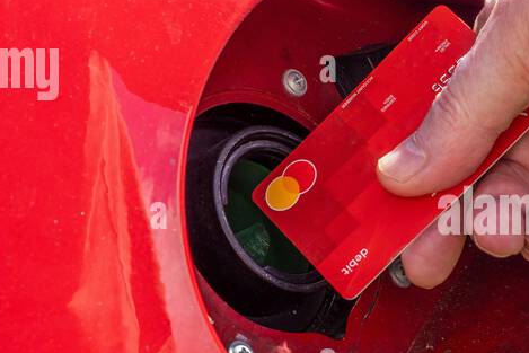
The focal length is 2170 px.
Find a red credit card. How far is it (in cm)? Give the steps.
Location: (351, 151)
Edge pixels: (307, 256), (465, 25)
Size in the image = sqrt((465 - 307)^2 + (256 - 25)^2) = 280 px
True size ≈ 9.1 cm
Distance from the camera = focal length * true size / size in the image = 2170 * 9.1 / 280 = 70.5 cm
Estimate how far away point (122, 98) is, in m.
0.643
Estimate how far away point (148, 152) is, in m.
0.642
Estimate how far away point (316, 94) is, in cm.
73.0
